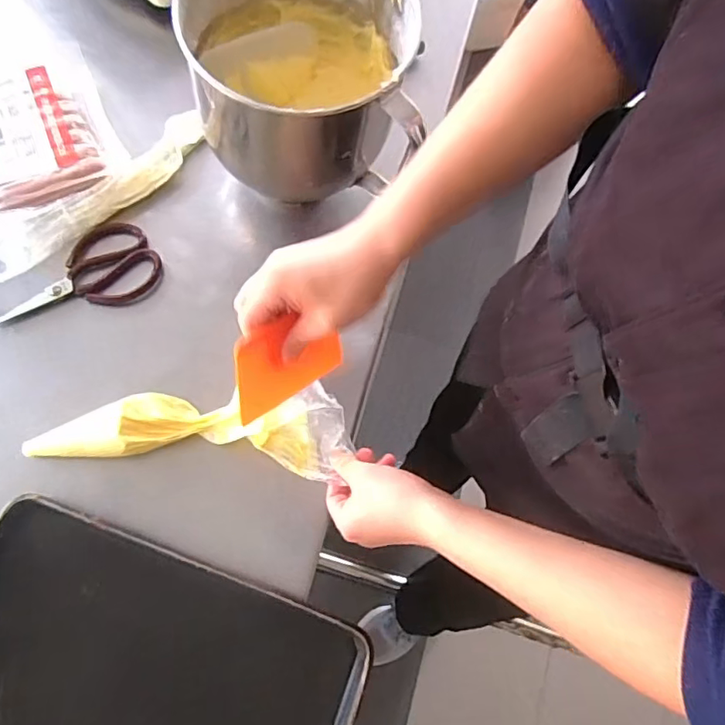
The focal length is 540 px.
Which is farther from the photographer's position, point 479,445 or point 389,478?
point 479,445

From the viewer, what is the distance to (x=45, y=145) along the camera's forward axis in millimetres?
622

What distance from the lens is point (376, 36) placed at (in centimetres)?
61.9

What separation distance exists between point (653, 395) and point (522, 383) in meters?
0.16

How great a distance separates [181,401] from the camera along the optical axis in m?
0.59

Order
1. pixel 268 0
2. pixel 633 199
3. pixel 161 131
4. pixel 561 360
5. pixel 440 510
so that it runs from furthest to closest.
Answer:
pixel 161 131 > pixel 268 0 > pixel 440 510 > pixel 561 360 > pixel 633 199

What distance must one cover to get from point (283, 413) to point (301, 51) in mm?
419

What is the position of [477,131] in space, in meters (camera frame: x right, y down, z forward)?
(0.082, -0.168, 0.409)

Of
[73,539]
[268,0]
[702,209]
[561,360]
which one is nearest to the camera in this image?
[702,209]

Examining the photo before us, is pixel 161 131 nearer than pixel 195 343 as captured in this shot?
No

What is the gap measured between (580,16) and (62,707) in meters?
0.73

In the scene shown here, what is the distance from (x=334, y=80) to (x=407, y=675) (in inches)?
48.87

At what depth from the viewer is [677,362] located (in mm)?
234

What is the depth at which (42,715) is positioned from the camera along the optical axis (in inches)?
19.36

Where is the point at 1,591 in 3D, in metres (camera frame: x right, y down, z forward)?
(-0.370, 0.235, 0.513)

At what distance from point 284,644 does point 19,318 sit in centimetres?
46.9

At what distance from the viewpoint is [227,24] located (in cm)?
62.3

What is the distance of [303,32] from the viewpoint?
0.62m

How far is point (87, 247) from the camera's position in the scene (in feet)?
2.06

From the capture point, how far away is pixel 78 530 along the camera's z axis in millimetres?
550

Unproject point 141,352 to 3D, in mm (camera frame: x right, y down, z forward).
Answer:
(-262, -12, 616)

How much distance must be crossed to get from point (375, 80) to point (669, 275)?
19.99 inches
